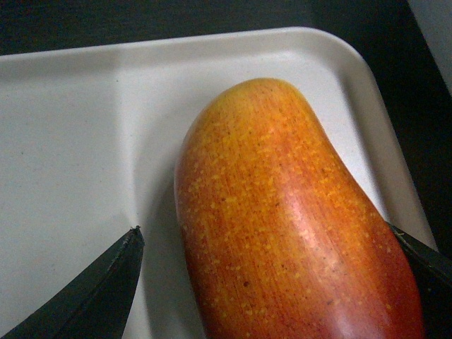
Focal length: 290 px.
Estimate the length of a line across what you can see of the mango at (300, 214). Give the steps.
Actual span ≈ 5.1 cm
Opposite edges: (181, 235), (371, 203)
Span in the image = √((371 − 181)² + (235 − 203)²) = 193 px
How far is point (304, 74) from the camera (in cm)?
13.3
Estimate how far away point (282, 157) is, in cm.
6.9
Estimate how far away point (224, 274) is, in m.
0.065
